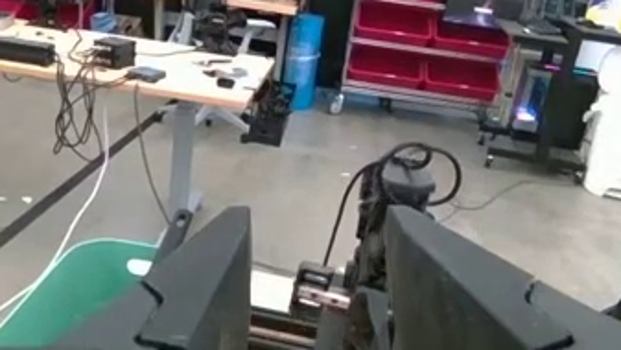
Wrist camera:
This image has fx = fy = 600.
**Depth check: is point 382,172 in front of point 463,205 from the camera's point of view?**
Yes.

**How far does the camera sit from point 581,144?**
~3.88 m.

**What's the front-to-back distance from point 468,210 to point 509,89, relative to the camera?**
~0.79 m.

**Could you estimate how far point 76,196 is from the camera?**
~2.84 m.

